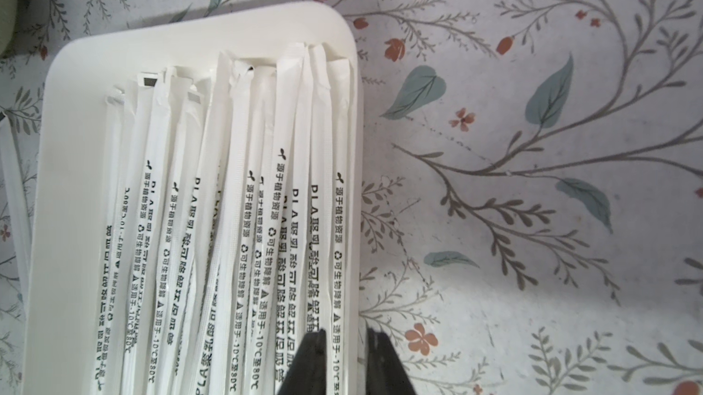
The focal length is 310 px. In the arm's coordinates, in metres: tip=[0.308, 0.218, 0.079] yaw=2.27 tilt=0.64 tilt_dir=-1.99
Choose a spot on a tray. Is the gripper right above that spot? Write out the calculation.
Tray: pixel (58, 193)
Spot straight below the gripper: (385, 296)
Offset right in the picture ≈ -0.189 m
Offset up in the picture ≈ 0.048 m
Picture right, in the arm's axes = (cos(yaw), sin(yaw)) = (cos(2.27), sin(2.27)) = (-0.644, 0.765)
Picture up, in the arm's axes = (-sin(yaw), cos(yaw)) = (-0.765, -0.644)
Move = offset right × picture right + offset up × picture up = -0.189 × (-0.644, 0.765) + 0.048 × (-0.765, -0.644) = (0.085, -0.175) m
Target = tip + move = (0.308, 0.218) + (0.085, -0.175) = (0.393, 0.043) m
Distance to move = √(0.085² + (-0.175)²) = 0.195 m
Lined up (within 0.02 m)? 0.195 ≥ 0.02, so no
